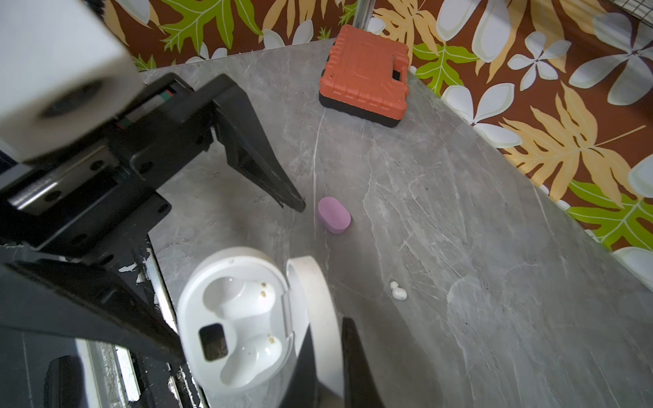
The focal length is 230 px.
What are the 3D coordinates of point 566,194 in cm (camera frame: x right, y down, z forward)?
(54.2, -1.8, 51.7)

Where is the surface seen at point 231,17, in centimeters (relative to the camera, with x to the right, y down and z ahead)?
(-22.6, -41.7, 54.9)

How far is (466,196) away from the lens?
0.468m

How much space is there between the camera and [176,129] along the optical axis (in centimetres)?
12.0

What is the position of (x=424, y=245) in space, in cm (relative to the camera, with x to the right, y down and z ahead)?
(16.9, 6.8, 39.2)

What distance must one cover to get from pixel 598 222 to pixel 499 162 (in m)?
0.224

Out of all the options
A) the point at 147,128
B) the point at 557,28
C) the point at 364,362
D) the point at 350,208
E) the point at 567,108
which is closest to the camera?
the point at 364,362

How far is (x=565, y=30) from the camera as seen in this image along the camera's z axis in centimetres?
42.8

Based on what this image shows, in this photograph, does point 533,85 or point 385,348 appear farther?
point 533,85

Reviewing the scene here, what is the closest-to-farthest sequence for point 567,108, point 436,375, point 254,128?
point 254,128, point 436,375, point 567,108

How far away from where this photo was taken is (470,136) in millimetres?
570

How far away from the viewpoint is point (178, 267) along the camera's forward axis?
1.003ft

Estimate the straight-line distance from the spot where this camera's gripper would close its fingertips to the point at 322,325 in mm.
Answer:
29

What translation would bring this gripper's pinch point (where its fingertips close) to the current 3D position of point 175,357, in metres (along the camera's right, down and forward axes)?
(-0.071, 0.019, 0.016)

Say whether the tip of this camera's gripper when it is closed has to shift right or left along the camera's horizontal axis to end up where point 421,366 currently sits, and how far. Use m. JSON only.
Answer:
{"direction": "right", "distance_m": 0.128}

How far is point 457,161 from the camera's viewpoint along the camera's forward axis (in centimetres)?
51.5

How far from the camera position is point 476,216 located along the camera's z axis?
0.448m

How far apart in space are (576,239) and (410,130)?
395 millimetres

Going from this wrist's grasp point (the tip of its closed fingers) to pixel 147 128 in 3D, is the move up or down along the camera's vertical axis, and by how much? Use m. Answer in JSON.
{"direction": "up", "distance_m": 0.085}

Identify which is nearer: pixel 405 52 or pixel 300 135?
pixel 300 135

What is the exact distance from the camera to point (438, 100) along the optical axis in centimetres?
62.1

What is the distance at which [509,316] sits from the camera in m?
0.360

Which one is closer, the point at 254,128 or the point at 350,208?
the point at 254,128

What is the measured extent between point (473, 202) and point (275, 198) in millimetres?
446

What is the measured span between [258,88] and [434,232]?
1.497 feet

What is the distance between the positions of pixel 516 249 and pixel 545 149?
25.8 cm

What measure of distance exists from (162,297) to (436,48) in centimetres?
78.8
